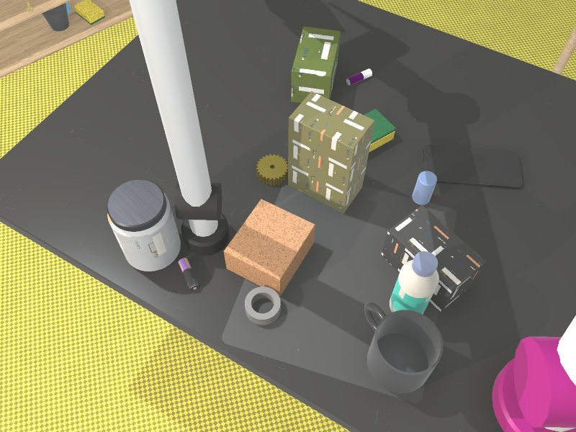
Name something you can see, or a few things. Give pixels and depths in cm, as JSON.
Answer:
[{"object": "battery", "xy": [189, 273], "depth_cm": 83.7}, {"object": "gear", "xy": [272, 170], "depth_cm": 93.7}]

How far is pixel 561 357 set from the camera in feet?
2.037

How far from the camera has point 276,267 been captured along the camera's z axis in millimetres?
798

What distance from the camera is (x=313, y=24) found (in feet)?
3.814

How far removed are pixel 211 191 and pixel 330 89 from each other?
1.126 ft

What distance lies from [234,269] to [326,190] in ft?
0.614

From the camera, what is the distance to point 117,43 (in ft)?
6.807

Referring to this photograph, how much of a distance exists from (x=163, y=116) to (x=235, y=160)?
13.49 inches

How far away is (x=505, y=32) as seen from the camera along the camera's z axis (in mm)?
2122

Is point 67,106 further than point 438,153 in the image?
Yes

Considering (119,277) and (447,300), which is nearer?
(447,300)

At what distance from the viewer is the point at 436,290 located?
79.4cm

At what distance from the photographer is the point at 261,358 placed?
78.3cm

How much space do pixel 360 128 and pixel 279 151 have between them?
0.715 feet

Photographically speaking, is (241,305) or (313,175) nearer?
(241,305)

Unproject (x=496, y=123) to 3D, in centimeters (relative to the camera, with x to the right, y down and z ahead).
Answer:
(36.9, -16.4, 102.0)

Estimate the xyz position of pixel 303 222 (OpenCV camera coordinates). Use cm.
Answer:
(2.3, 0.9, 83.9)

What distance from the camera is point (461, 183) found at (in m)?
0.942
